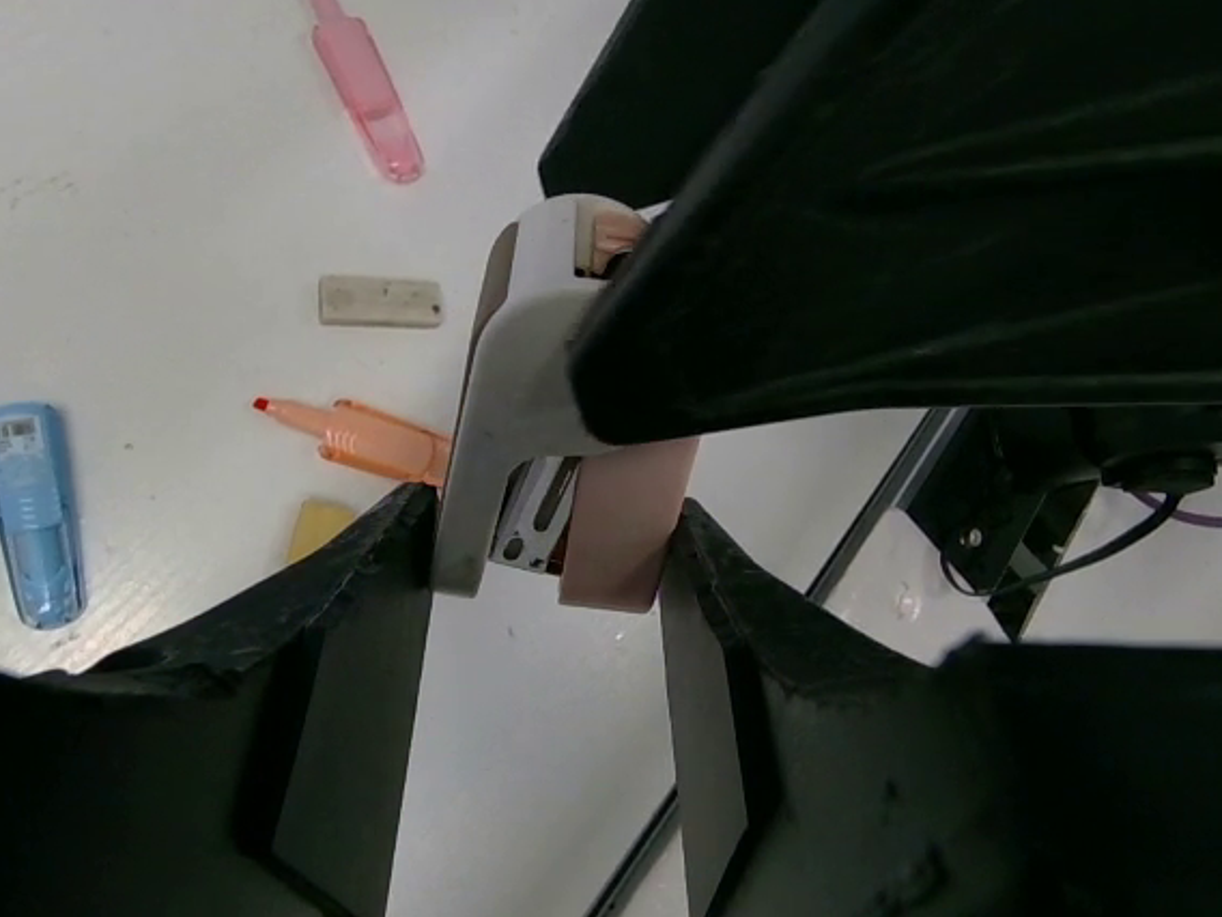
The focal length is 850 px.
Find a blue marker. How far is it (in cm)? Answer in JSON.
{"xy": [24, 450], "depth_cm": 31.3}
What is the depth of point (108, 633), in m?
0.322
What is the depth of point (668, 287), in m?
0.085
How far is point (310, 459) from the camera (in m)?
0.365
